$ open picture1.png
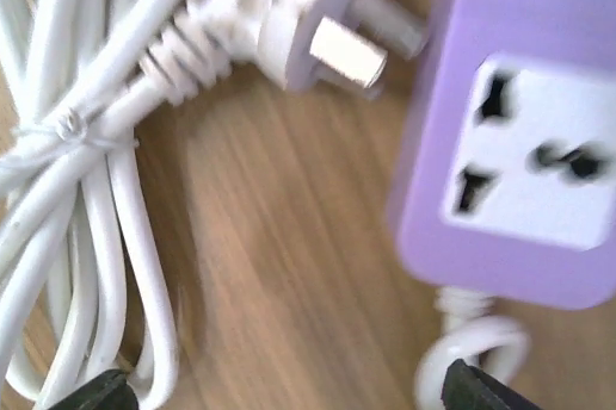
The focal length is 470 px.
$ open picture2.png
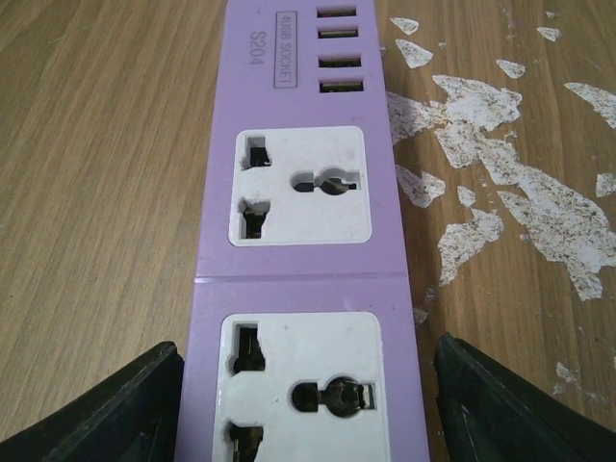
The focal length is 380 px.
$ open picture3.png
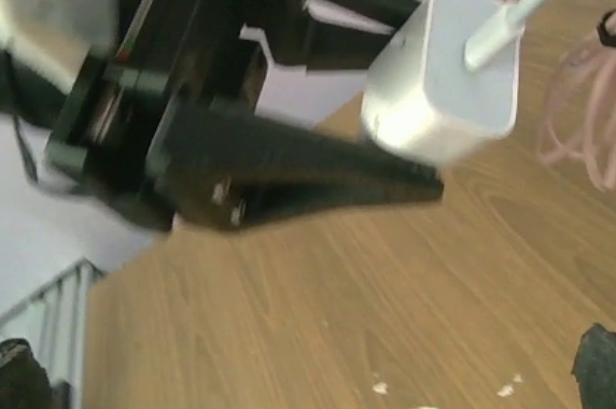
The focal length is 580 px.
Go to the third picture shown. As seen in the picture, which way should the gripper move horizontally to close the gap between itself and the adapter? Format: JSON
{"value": "right"}

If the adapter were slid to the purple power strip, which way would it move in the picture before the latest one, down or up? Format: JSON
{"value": "up"}

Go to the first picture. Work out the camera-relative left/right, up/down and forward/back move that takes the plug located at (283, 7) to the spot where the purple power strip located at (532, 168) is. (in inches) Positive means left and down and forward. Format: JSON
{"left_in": -2.0, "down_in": 1.3, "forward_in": -0.1}

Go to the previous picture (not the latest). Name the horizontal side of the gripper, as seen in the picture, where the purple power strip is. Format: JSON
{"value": "left"}

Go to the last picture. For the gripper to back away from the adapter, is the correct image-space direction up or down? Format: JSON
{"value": "down"}

